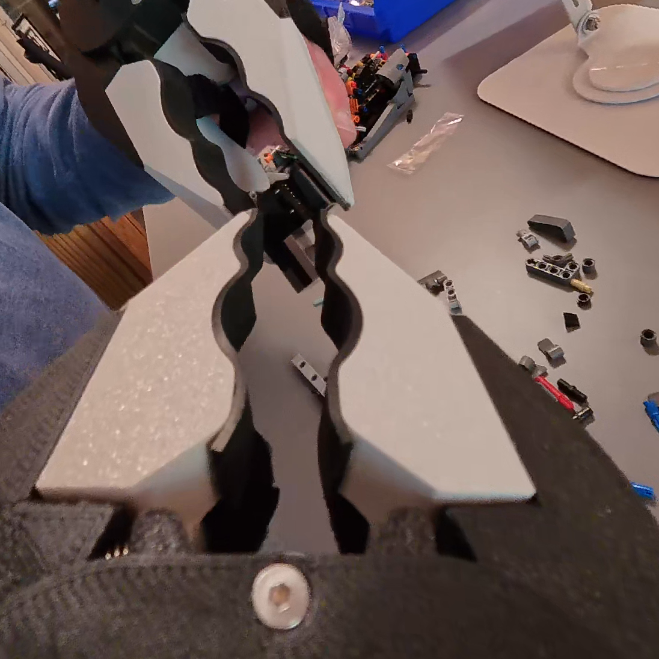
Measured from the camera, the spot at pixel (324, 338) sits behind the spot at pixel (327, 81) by 19.9 centimeters.
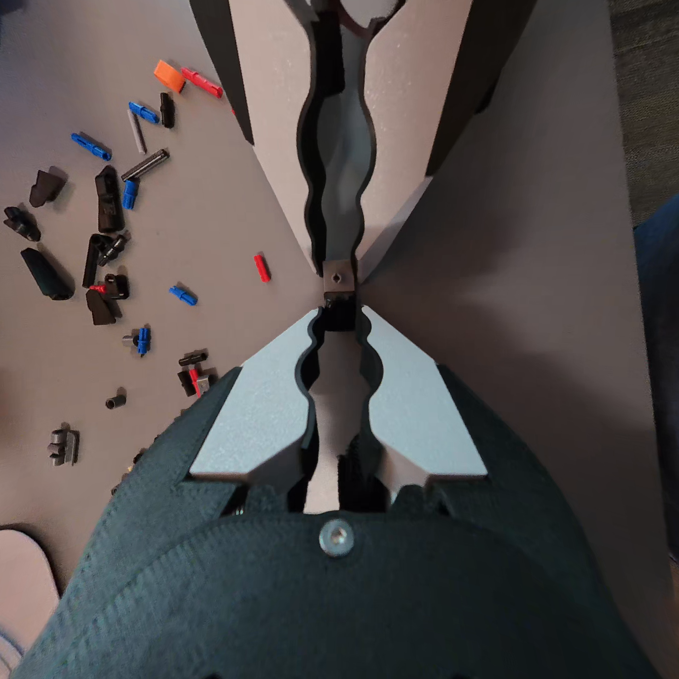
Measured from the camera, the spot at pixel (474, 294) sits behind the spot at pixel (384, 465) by 8.1 centimeters.
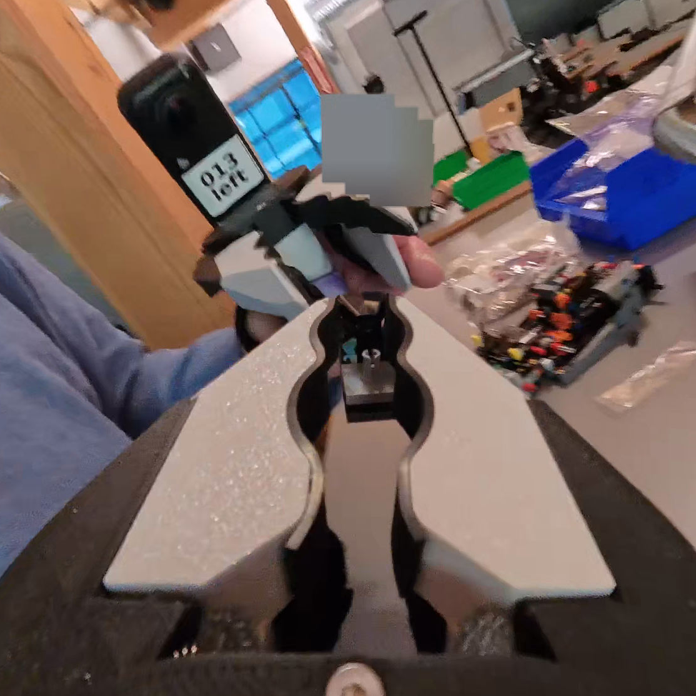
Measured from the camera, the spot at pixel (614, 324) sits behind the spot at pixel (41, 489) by 19.3 centimeters.
